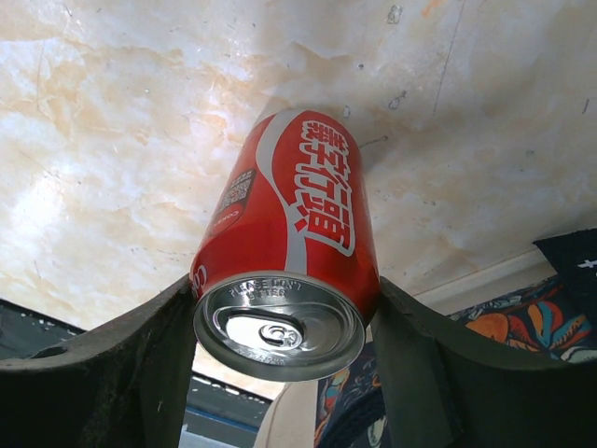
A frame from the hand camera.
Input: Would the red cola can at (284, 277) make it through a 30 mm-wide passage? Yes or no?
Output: no
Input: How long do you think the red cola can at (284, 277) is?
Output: 115 mm
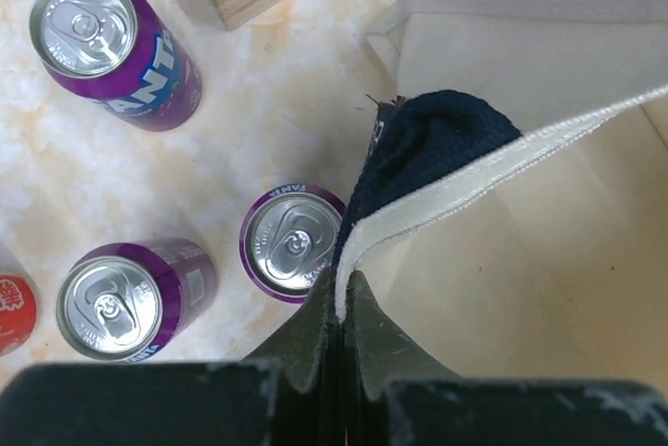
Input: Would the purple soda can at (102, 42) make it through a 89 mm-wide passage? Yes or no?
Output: yes
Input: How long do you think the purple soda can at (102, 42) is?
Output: 114 mm
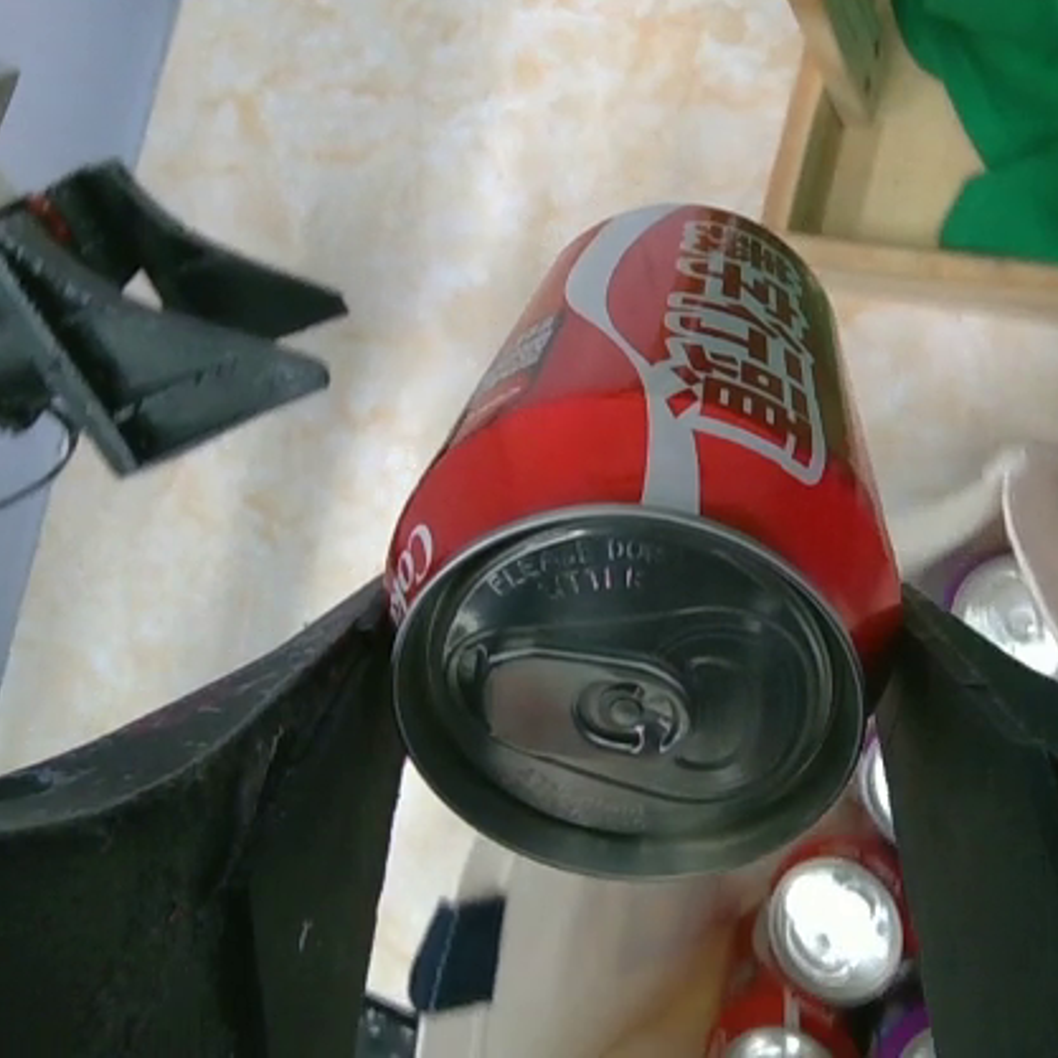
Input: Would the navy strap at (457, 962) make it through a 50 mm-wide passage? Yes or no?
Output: yes
